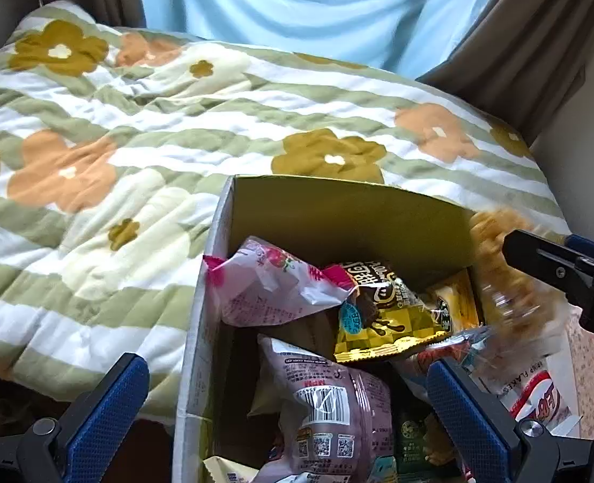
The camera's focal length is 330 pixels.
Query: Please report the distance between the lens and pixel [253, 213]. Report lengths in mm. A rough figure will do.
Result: It's roughly 251 mm from the lens.
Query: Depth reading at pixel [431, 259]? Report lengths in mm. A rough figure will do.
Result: Close to 305 mm.
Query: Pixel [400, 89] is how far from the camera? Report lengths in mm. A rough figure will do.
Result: 1020 mm, roughly.
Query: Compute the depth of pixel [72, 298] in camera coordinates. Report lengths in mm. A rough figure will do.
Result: 451 mm from the camera.
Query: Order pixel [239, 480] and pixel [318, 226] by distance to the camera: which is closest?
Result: The closer one is pixel [239, 480].
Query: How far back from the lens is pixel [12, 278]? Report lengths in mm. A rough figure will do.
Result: Around 430 mm.
